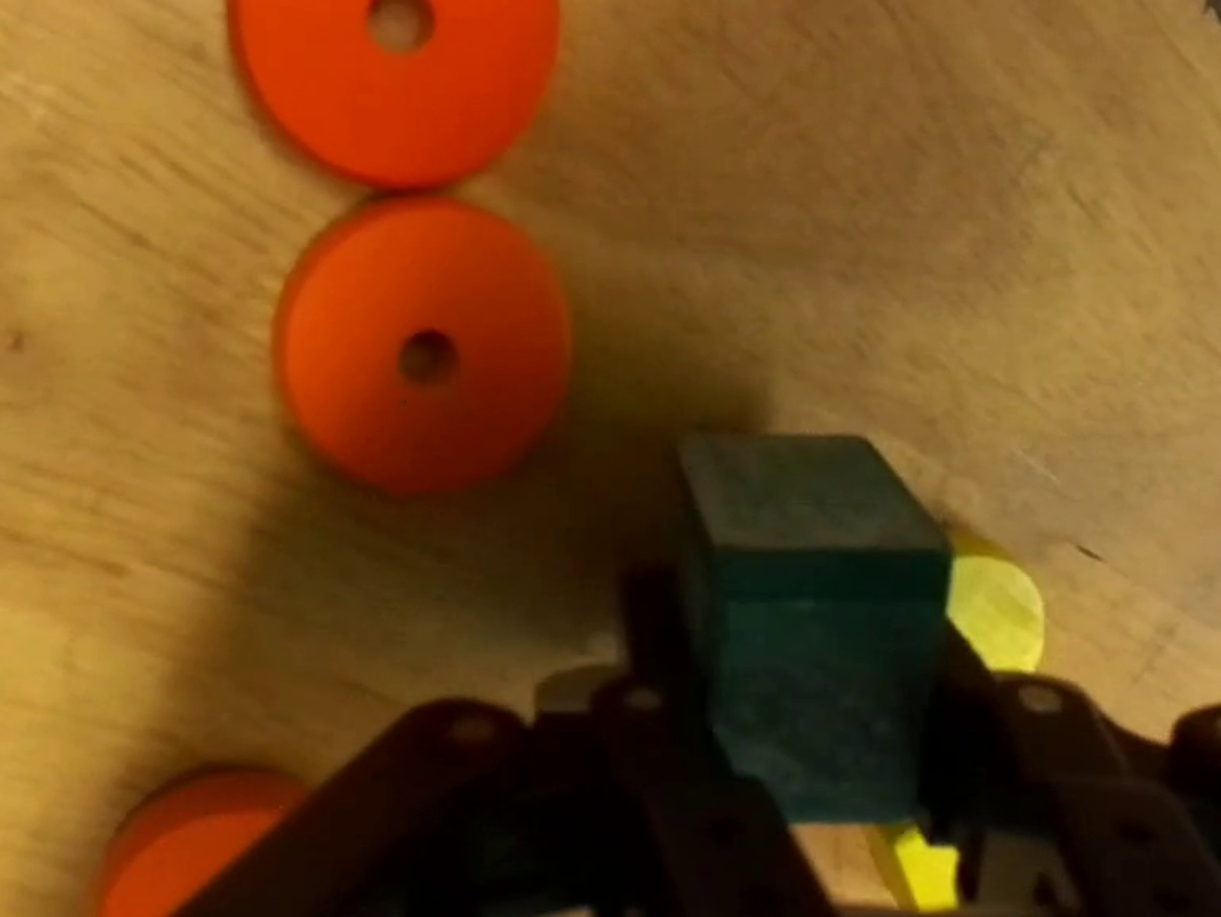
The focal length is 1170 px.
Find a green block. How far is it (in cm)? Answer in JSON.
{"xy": [818, 555], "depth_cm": 13.2}
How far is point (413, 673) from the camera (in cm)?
17.2
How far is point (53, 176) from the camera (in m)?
0.135
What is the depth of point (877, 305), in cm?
17.0
